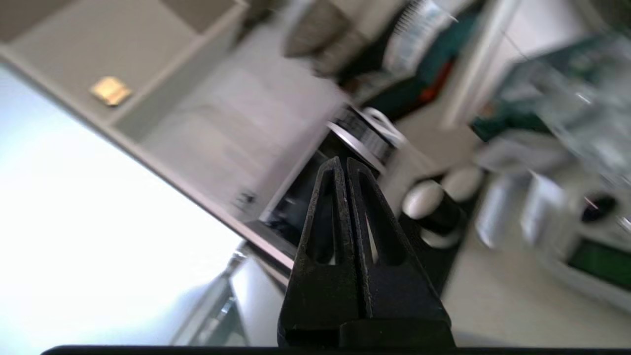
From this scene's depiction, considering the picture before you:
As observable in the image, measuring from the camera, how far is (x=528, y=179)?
566 mm

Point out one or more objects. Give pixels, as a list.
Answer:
- small gold tag (110, 90)

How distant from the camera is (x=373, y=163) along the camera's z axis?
1.131 meters

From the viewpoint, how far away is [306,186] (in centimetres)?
93.2

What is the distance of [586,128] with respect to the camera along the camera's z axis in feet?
1.502
